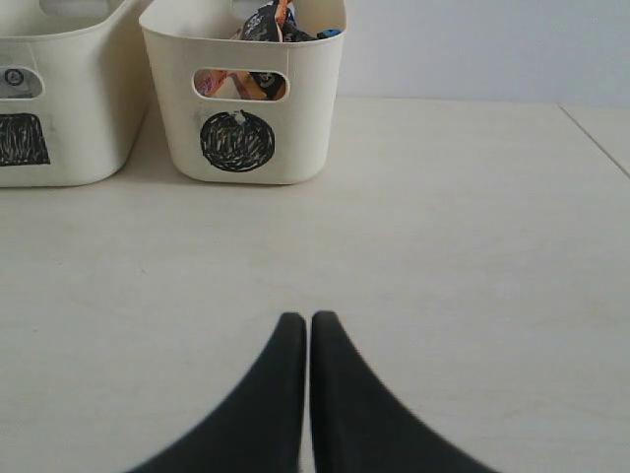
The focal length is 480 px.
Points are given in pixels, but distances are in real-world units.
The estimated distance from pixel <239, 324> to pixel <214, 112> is 19.0 cm.
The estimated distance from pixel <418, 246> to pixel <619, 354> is 15.6 cm.
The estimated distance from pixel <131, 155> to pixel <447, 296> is 34.9 cm.
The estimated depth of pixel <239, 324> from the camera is 33.4 cm.
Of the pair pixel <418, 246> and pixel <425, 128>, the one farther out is pixel <425, 128>.
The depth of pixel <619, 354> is 32.7 cm.
